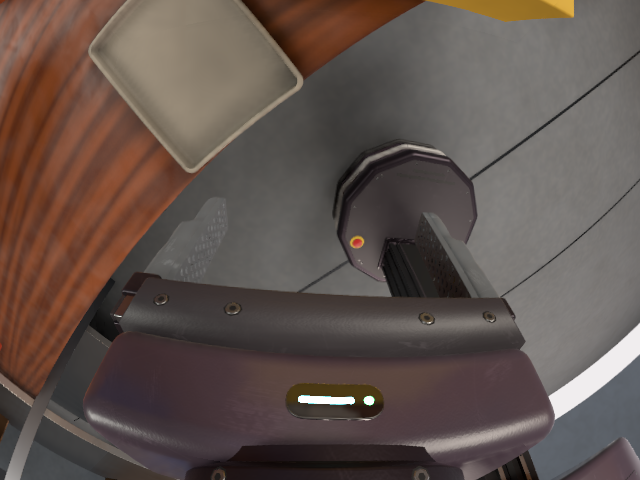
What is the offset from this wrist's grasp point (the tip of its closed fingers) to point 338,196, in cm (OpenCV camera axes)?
(6.1, -13.7, 82.5)

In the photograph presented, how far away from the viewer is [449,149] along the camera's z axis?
107.8 centimetres

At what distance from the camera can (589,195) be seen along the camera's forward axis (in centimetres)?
121.7

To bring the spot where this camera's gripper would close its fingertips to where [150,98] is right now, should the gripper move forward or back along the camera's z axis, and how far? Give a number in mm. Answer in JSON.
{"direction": "forward", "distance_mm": 62}

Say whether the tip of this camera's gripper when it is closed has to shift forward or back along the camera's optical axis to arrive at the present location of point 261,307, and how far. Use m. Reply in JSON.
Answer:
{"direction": "back", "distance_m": 0.092}

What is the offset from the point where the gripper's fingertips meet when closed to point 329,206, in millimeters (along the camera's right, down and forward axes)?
(37, -126, 1031)

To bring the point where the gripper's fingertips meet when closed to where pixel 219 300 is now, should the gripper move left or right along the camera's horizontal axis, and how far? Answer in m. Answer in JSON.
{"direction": "left", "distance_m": 0.028}

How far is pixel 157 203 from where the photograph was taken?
29.1 cm

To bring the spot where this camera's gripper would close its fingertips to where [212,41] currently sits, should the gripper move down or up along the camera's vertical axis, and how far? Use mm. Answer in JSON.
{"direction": "up", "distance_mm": 164}

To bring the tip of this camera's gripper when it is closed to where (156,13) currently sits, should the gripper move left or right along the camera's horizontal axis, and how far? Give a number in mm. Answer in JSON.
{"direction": "left", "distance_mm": 152}

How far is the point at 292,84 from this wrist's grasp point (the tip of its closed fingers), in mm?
146

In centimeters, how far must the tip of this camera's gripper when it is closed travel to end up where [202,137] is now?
16.9

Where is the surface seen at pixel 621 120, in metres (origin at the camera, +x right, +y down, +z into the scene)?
(1.775, -0.703, 0.949)

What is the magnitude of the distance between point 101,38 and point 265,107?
0.614 ft

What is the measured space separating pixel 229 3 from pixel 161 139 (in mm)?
140

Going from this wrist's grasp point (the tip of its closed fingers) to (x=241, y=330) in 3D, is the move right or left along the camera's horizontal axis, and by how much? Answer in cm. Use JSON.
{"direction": "left", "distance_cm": 2.1}

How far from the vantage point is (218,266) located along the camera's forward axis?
1.328 m

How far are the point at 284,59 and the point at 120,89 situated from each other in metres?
0.158

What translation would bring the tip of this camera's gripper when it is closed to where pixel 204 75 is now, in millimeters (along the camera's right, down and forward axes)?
(-106, -137, 58)

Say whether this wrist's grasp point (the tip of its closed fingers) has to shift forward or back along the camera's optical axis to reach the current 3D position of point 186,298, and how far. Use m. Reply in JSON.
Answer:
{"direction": "back", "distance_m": 0.092}
